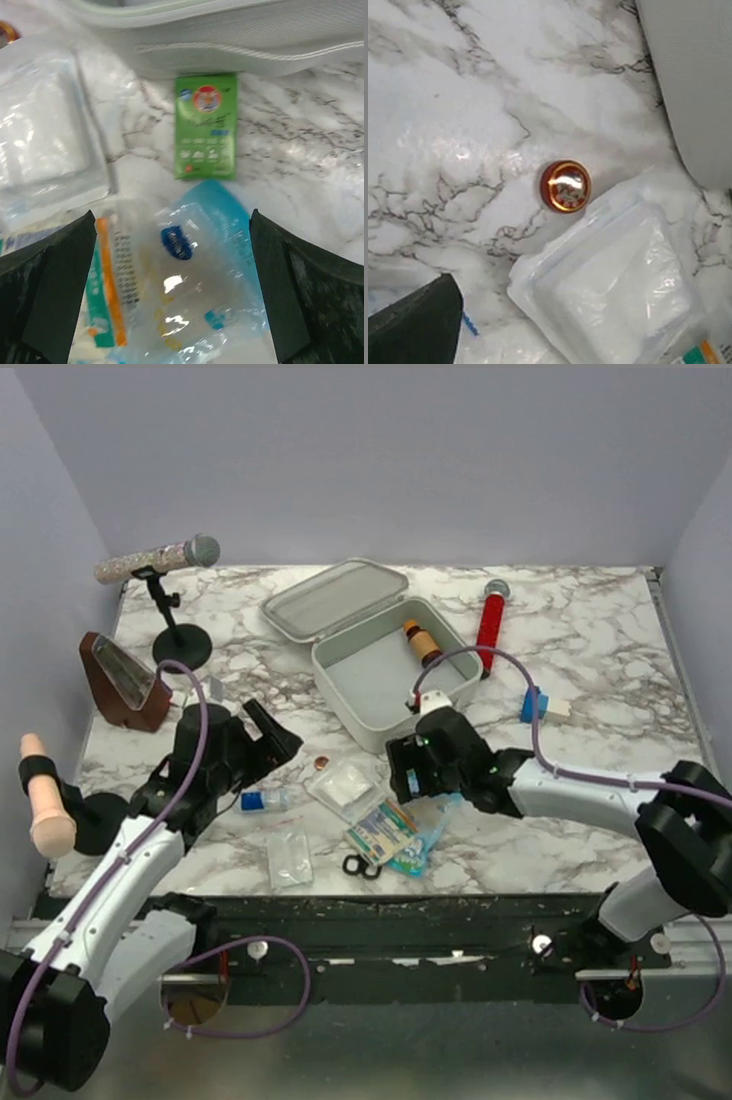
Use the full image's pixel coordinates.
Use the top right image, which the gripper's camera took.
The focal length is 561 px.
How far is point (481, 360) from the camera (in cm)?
26.1
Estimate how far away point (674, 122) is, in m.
0.30
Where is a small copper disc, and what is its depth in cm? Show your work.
Position in the image: (565, 186)
Endpoints: (564, 160), (564, 213)
Size in the image = 213 - 160 = 53 px
Real size ≈ 2.5 cm
Depth = focal length * real size / size in the image = 561 * 2.5 / 53 = 26.5 cm
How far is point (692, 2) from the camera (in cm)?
25.9
